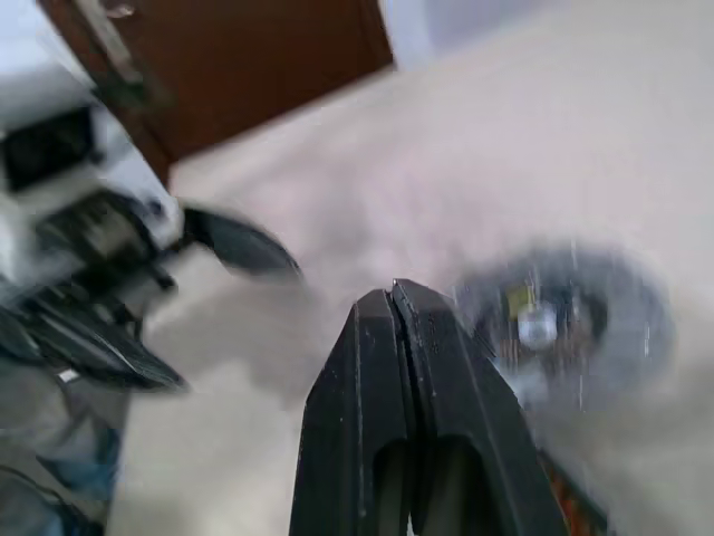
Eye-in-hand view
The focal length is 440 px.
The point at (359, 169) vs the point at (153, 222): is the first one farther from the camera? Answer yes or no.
yes

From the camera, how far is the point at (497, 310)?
0.204 m

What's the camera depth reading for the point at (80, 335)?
0.155 m

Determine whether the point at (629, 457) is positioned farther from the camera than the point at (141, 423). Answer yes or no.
no

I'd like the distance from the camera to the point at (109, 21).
0.954 m

